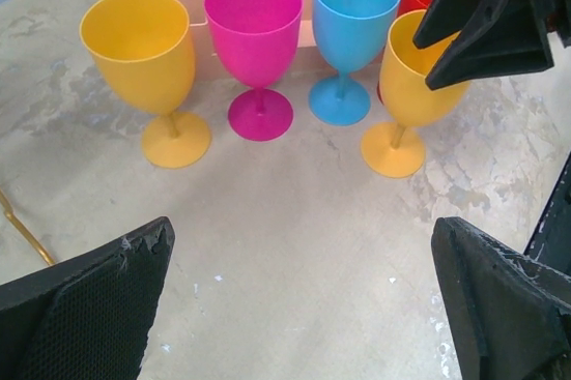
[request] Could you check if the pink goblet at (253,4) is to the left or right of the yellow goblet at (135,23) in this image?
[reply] Right.
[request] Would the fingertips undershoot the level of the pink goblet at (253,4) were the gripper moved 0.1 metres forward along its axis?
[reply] Yes.
